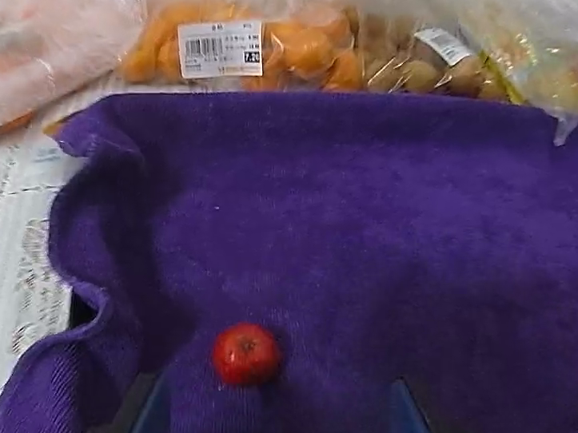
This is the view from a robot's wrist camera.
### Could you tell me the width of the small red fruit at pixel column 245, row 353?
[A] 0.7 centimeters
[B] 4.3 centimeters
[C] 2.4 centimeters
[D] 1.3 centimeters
C

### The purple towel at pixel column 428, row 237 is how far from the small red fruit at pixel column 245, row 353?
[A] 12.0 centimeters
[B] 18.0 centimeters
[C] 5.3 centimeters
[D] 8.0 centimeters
A

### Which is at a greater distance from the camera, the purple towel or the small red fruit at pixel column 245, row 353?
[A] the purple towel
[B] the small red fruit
A

